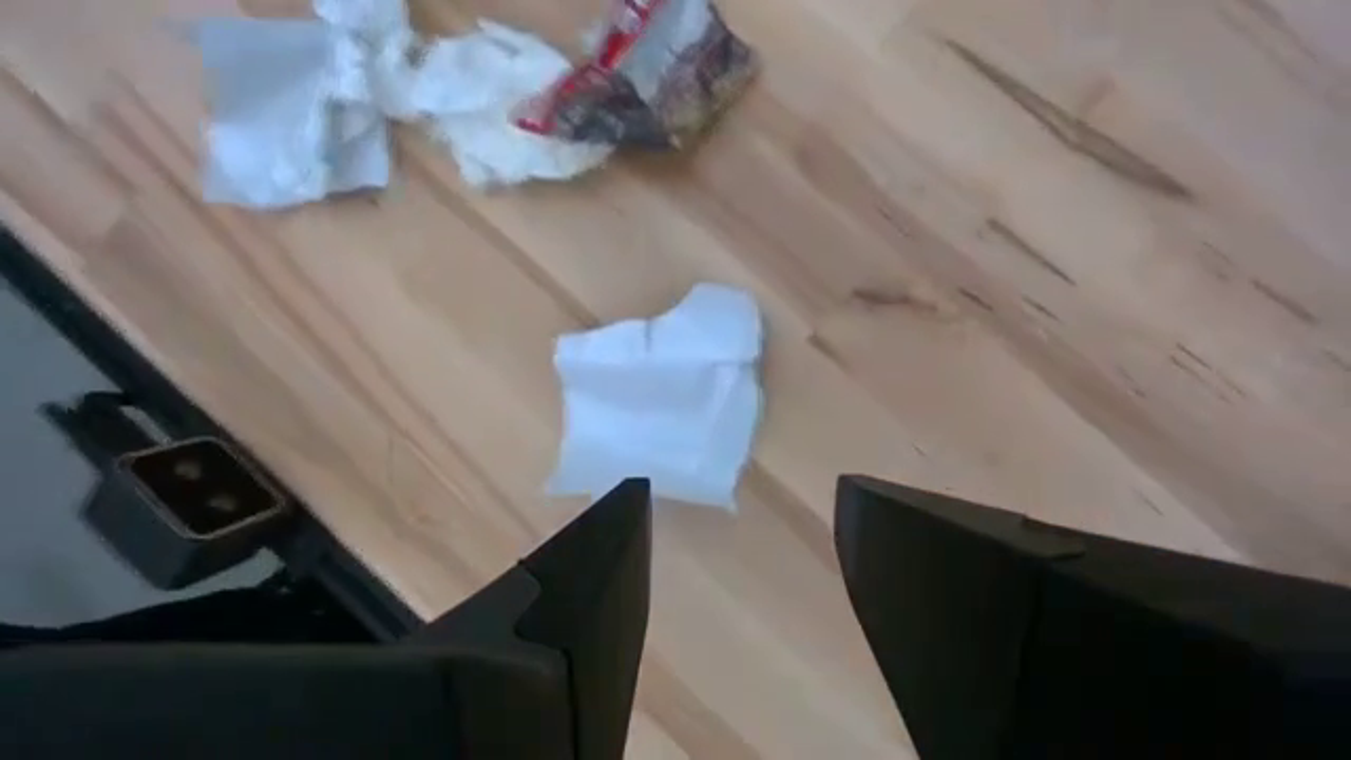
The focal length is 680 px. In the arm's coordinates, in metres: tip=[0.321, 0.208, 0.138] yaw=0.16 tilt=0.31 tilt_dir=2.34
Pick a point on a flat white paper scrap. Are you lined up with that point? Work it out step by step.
Flat white paper scrap: at (659, 402)
Going straight down, the gripper lands at: (777, 394)
Offset right in the picture: about -0.042 m
Offset up in the picture: about -0.002 m
Picture right, in the arm's axes = (cos(yaw), sin(yaw)) = (cos(0.16), sin(0.16)) = (0.987, 0.159)
Picture up, in the arm's axes = (-sin(yaw), cos(yaw)) = (-0.159, 0.987)
Move = offset right * picture right + offset up * picture up = -0.042 * (0.987, 0.159) + (-0.002) * (-0.159, 0.987) = (-0.041, -0.009) m
Goal = tip + move = (0.321, 0.208) + (-0.041, -0.009) = (0.280, 0.199) m
Distance to move = sqrt((-0.041)^2 + (-0.009)^2) = 0.042 m
Lined up (within 0.02 m)? 0.042 >= 0.02, so no
